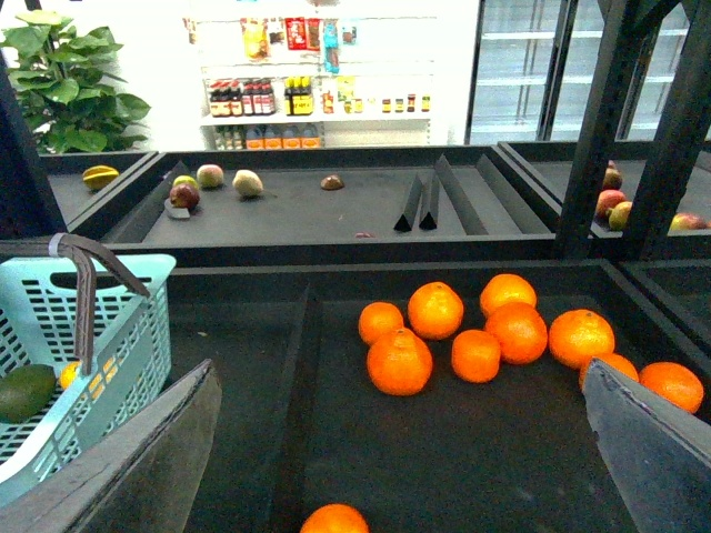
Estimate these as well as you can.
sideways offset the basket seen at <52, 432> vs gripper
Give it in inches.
Close to 9.8 in to the left.

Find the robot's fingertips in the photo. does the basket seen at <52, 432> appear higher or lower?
In the photo, the basket seen at <52, 432> appears lower than the robot's fingertips.

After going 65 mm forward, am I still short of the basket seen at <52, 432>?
Yes.

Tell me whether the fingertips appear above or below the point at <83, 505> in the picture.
The fingertips appear above the point at <83, 505> in the picture.

